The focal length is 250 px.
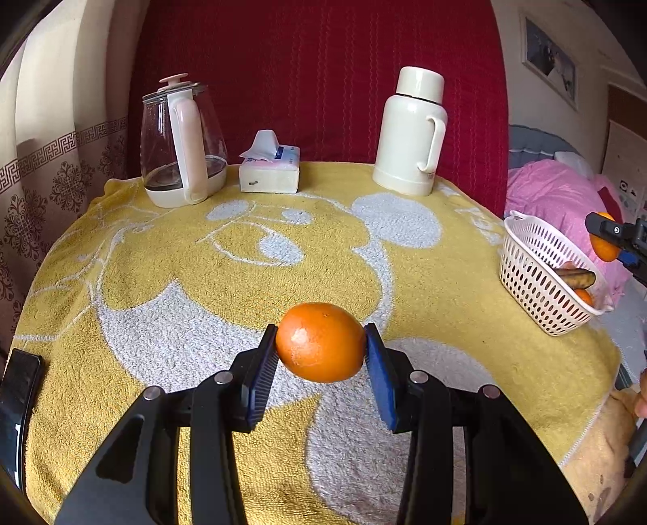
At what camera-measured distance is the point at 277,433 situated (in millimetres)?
123

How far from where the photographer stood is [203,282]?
0.713ft

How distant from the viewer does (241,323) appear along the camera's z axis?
0.612 feet

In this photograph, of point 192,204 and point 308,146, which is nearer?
point 192,204

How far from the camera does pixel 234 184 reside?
1.301 feet

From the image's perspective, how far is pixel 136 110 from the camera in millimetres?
638

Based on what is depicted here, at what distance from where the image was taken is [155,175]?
0.993 feet

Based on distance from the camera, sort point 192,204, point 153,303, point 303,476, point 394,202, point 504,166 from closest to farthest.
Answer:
point 303,476 < point 153,303 < point 192,204 < point 394,202 < point 504,166

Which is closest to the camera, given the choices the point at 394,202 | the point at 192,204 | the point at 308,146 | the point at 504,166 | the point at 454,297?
the point at 454,297

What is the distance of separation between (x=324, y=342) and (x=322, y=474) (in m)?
0.087

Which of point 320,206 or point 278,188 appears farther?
point 278,188

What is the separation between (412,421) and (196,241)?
0.885 ft

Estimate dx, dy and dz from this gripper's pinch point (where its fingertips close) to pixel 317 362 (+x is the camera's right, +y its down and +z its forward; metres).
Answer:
(-0.001, 0.005, -0.033)

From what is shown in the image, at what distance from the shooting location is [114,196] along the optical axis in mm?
302

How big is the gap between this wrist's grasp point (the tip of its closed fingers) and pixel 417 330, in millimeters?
104

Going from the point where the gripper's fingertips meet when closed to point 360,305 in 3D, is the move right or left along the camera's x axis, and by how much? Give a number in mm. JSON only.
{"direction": "right", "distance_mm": 35}

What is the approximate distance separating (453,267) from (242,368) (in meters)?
0.262

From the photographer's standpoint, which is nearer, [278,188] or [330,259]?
[330,259]

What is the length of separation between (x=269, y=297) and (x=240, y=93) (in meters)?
0.856

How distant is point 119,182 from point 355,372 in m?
0.486

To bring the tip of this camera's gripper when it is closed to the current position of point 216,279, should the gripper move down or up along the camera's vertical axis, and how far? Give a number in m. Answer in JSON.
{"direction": "up", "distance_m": 0.023}

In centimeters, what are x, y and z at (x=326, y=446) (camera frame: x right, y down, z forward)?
(0.4, 10.6, 11.9)

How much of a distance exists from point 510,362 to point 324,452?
6.97 inches

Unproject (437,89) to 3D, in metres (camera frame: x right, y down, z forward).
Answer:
(0.209, -0.317, 0.325)

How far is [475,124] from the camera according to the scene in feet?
2.804

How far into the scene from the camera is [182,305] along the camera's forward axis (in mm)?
192

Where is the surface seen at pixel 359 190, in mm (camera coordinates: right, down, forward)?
(66, -131, 411)
